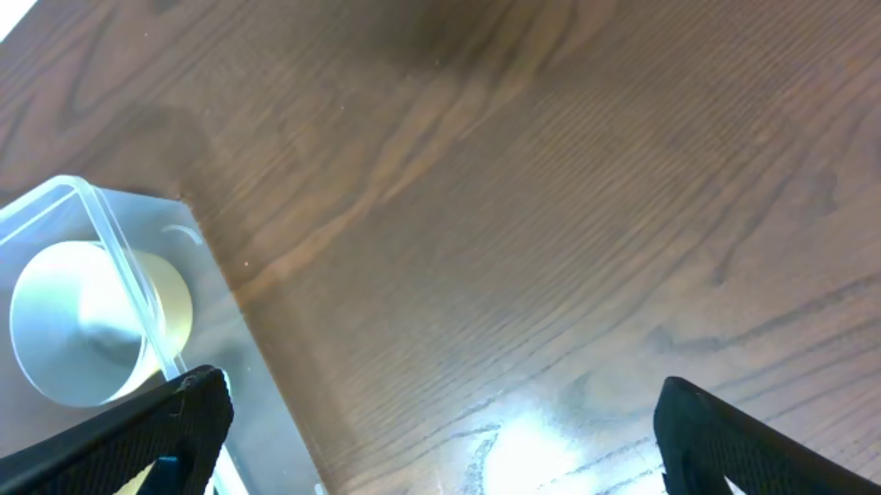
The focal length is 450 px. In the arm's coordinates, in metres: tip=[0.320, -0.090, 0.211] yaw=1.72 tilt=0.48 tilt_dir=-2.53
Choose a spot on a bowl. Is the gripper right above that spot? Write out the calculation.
Bowl: pixel (76, 323)
Where the gripper would land: (508, 294)
Gap right in the image: about -0.347 m
Gap up in the image: about -0.034 m
Image right, in the arm's axes = (cos(yaw), sin(yaw)) = (cos(1.72), sin(1.72)) = (-0.149, 0.989)
Image up, in the arm's axes = (-sin(yaw), cos(yaw)) = (-0.989, -0.149)
Move = gap right * image right + gap up * image up = -0.347 * (-0.149, 0.989) + (-0.034) * (-0.989, -0.149) = (0.085, -0.338) m
Goal = tip + move = (0.320, -0.090) + (0.085, -0.338) = (0.405, -0.428) m
Distance to move = sqrt(0.085^2 + (-0.338)^2) = 0.349 m
Lined up (within 0.02 m)? 0.349 >= 0.02, so no
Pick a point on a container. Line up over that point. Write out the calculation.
Container: pixel (263, 400)
Where the gripper would land: (508, 294)
Gap right in the image: about -0.196 m
Gap up in the image: about -0.094 m
Image right, in the arm's axes = (cos(yaw), sin(yaw)) = (cos(1.72), sin(1.72)) = (-0.149, 0.989)
Image up, in the arm's axes = (-sin(yaw), cos(yaw)) = (-0.989, -0.149)
Move = gap right * image right + gap up * image up = -0.196 * (-0.149, 0.989) + (-0.094) * (-0.989, -0.149) = (0.122, -0.180) m
Goal = tip + move = (0.320, -0.090) + (0.122, -0.180) = (0.442, -0.270) m
Distance to move = sqrt(0.122^2 + (-0.180)^2) = 0.217 m
Lined up already (within 0.02 m)? 0.217 >= 0.02, so no
